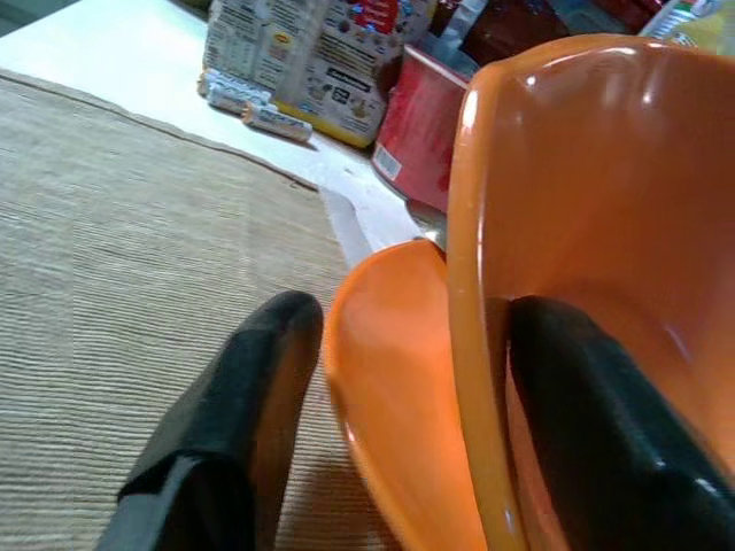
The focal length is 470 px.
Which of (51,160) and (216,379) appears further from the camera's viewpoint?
(51,160)

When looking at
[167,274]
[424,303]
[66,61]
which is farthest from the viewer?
[66,61]

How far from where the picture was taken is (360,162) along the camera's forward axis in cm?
34.8

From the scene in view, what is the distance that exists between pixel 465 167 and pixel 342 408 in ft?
0.208

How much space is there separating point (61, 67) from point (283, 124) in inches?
4.86

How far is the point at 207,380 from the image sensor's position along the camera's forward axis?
68 millimetres

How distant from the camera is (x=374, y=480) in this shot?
0.098 metres

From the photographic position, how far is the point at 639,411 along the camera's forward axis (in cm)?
6.3

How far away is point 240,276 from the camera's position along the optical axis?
164 millimetres

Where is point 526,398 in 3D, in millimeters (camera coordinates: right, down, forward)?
(31, 24, 90)

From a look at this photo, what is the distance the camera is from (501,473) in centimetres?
7.1

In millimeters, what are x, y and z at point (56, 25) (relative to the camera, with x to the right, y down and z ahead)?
(-189, -153, 279)

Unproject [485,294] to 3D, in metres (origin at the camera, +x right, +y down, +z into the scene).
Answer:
(0.020, 0.003, 0.081)

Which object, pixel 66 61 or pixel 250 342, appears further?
pixel 66 61

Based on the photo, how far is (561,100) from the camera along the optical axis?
11.5cm

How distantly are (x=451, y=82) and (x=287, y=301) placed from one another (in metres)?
0.236

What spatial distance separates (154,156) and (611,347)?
197 mm

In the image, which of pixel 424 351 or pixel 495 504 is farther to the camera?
pixel 424 351

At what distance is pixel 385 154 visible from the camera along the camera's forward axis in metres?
0.335

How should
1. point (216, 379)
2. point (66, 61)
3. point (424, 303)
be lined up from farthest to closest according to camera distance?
point (66, 61) → point (424, 303) → point (216, 379)

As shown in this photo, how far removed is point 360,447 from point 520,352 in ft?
0.136

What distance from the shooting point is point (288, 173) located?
258 millimetres

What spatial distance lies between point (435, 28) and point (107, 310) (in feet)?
1.180
